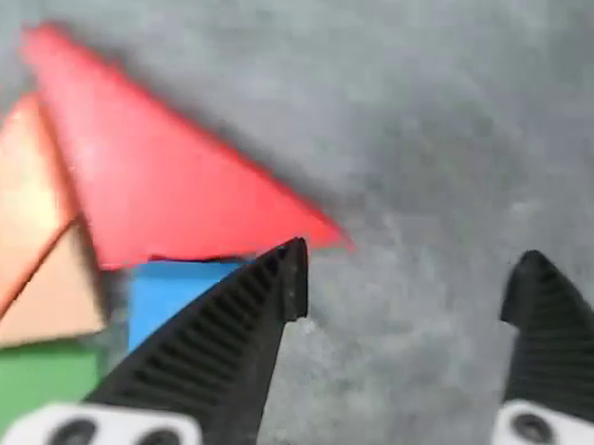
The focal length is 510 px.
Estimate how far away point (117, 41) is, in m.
0.141
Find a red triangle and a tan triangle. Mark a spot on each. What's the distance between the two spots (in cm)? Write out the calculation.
Red triangle: at (166, 190), depth: about 14.3 cm
Tan triangle: at (58, 304), depth: about 14.8 cm
Offset across the image: about 4.6 cm
Depth offset = 14.8 - 14.3 = 0.5 cm
Distance = sqrt(offset across the image^2 + depth offset^2) = sqrt(4.6^2 + 0.5^2) = 4.6 cm
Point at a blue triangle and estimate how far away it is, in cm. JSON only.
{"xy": [163, 287], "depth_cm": 15.0}
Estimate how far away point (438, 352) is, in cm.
18.0
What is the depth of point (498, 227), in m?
0.170
